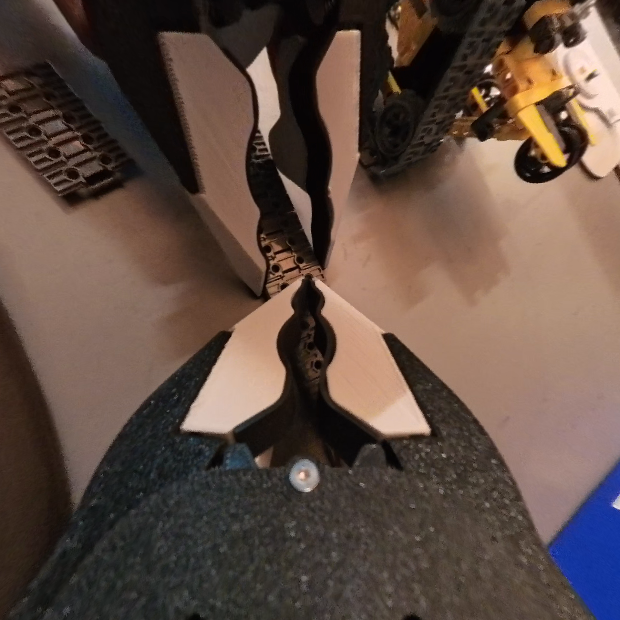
Q1. Any idea how far the tread strip near (285,251) is from the tabletop near (470,302)? No need to be exact.
A1. 15 cm.

Q2. Checking: how far is the point at (73,555) from my camera right now? No need to be exact.
A2. 4 cm.

Q3. Compute the depth of the tabletop near (470,302) in camera coordinates. No need to be exact.
A3. 21 cm.

